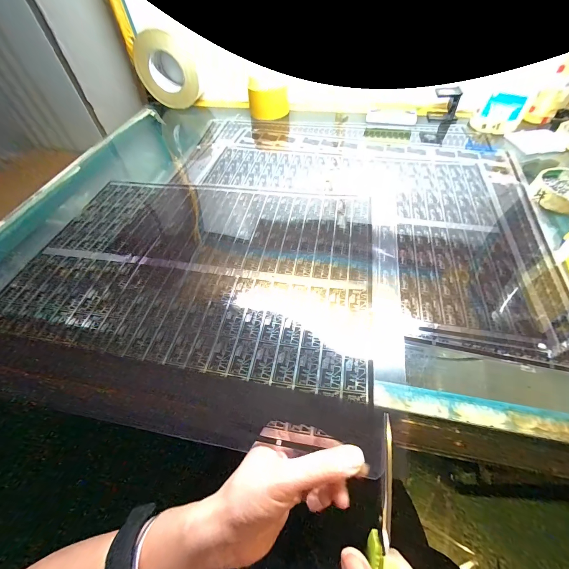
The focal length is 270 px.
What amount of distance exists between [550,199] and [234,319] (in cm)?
46.1

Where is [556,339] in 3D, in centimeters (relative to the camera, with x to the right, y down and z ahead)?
(26.0, 5.2, 25.7)

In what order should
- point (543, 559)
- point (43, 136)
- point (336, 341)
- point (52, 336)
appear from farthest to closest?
point (43, 136) > point (543, 559) > point (52, 336) > point (336, 341)

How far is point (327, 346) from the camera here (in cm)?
26.1

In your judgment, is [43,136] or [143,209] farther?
[43,136]

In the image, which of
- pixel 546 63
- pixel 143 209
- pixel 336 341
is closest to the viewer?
pixel 336 341

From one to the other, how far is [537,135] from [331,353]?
1.970 ft

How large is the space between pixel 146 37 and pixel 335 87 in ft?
1.361

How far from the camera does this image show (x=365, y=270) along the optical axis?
12.40 inches

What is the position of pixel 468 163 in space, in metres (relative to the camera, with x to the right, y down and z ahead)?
(0.310, -0.204, 0.451)

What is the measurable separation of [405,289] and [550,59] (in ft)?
1.851

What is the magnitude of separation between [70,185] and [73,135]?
0.745m

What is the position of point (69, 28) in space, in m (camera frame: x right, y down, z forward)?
(-0.548, -0.652, 0.683)

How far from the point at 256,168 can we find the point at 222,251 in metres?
0.191

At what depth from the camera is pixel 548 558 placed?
71.1 centimetres

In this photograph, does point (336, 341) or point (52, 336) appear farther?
point (52, 336)

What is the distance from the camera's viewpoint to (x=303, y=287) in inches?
12.12

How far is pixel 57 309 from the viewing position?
31.0 centimetres

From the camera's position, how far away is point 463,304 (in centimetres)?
28.4

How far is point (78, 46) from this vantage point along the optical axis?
2.349ft

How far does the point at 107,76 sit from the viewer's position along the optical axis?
821 mm

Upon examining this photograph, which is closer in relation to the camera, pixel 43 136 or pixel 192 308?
pixel 192 308

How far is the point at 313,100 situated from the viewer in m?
0.616
